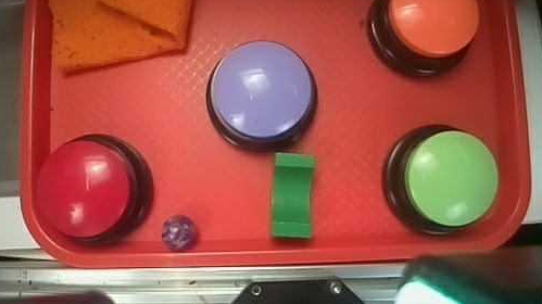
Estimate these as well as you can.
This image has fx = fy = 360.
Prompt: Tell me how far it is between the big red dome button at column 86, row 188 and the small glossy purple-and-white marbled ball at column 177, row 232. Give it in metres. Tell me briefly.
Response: Around 0.071 m, point to point.

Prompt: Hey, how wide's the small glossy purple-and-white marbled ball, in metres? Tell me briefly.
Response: About 0.025 m.

